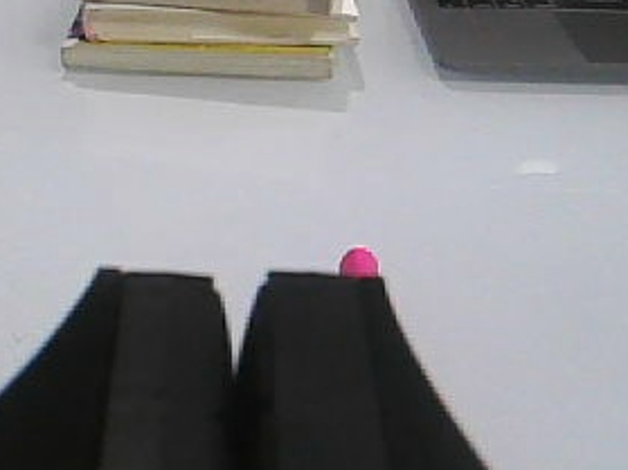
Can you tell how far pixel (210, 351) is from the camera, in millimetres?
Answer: 101mm
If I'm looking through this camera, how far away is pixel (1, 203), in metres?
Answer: 0.486m
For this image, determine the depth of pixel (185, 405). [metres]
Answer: 0.093m
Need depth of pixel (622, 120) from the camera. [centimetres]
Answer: 59.7cm
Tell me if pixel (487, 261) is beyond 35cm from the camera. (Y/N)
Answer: Y
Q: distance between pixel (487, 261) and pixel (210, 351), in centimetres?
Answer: 37.8cm
